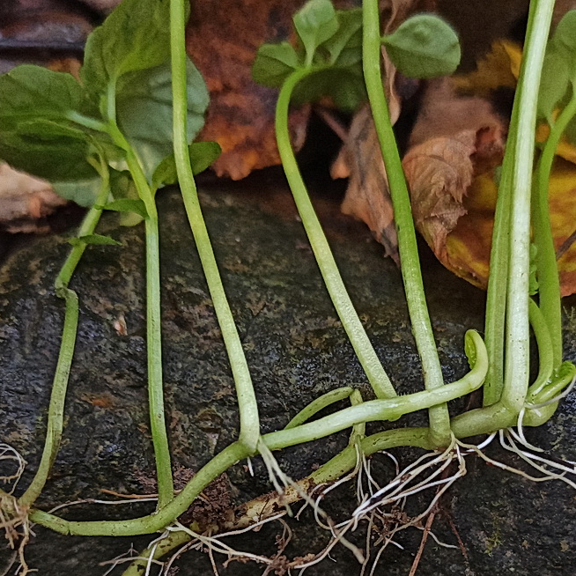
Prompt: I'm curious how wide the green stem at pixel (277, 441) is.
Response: about 3 mm

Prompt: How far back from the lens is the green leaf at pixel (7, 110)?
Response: about 163 mm

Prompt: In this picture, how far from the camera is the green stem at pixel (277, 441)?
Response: about 152 mm

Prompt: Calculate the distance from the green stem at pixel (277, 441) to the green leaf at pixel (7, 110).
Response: about 83 mm

